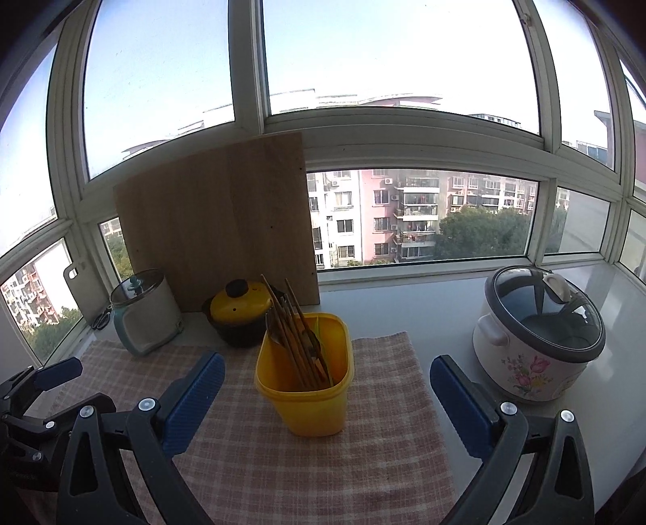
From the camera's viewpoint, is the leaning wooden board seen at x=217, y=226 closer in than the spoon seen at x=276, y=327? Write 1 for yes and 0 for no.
0
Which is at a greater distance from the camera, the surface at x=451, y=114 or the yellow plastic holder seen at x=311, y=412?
The more distant is the surface at x=451, y=114.
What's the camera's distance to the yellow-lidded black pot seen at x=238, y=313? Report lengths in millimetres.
Roughly 467 millimeters.
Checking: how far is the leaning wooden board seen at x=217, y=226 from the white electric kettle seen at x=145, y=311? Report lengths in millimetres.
It's about 266 millimeters.
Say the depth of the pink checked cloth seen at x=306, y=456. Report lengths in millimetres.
About 295 millimeters from the camera.
